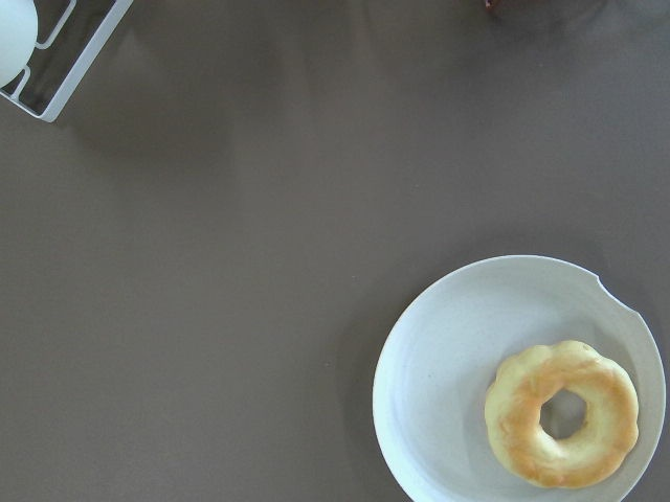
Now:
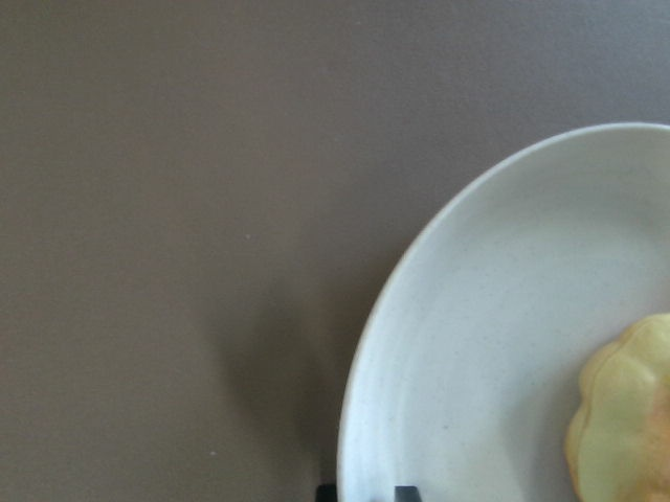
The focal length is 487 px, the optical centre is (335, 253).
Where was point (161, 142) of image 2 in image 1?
[304, 223]
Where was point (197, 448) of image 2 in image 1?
[301, 354]
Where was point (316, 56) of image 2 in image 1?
[378, 191]
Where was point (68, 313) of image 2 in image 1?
[258, 289]
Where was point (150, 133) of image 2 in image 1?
[300, 218]
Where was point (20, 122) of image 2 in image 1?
[249, 208]
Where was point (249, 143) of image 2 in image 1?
[342, 227]
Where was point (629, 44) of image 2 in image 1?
[544, 196]
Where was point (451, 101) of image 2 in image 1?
[440, 218]
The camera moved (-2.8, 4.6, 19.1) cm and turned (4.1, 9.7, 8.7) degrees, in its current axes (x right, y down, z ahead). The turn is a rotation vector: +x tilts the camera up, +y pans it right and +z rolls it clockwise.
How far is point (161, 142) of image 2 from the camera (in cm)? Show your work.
Match in image 1: (304, 223)
Lens distortion: small
Corrected for the turn = (304, 223) rotated by (-4.1, -9.7, -8.7) degrees = (218, 269)
Disparity in y = 269 − 142 = 127 px
Pixels from centre = 269 − 253 = 16 px
Depth = (focal length × move down − pixels from centre × move ahead) ÷ disparity = (487 × 4.6 − 16 × 19.1) ÷ 127 = (2240.2 − 305.6) ÷ 127 = 1934.6 ÷ 127 = 15.2 cm
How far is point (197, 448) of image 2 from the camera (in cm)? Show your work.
Match in image 1: (301, 354)
Lens distortion: small
Corrected for the turn = (301, 354) rotated by (-4.1, -9.7, -8.7) degrees = (235, 404)
Disparity in y = 404 − 448 = -44 px
Pixels from centre = 404 − 253 = 151 px
Depth = (focal length × move down − pixels from centre × move ahead) ÷ disparity = (487 × 4.6 − 151 × 19.1) ÷ (-44) = (2240.2 − 2884.1) ÷ (-44) = -643.9 ÷ (-44) = 14.6 cm
